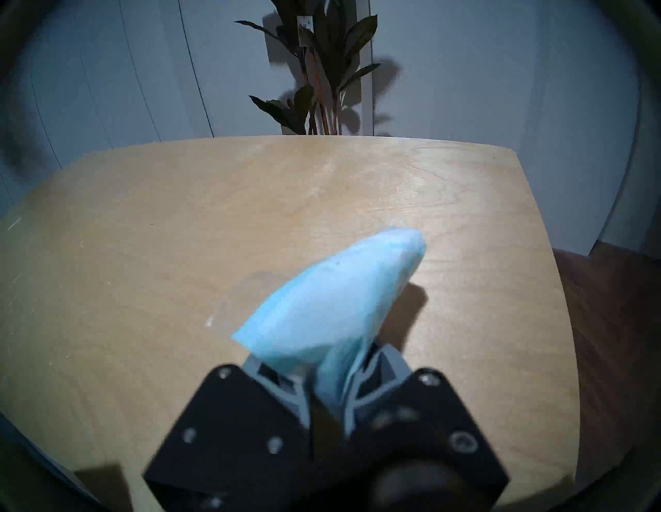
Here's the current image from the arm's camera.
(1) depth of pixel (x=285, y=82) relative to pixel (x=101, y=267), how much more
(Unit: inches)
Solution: around 41.1 inches
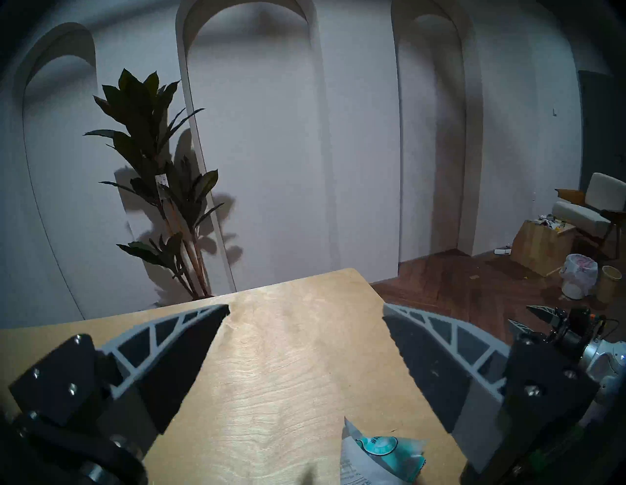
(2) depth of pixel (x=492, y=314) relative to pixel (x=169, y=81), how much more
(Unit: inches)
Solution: around 8.8 inches
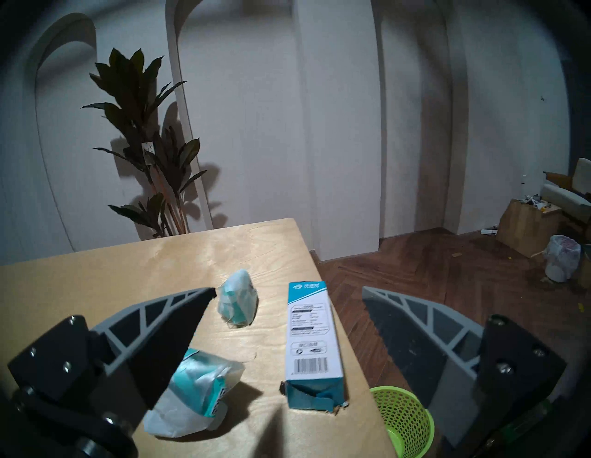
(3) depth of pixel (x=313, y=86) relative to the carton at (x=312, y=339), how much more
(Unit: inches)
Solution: around 44.7 inches
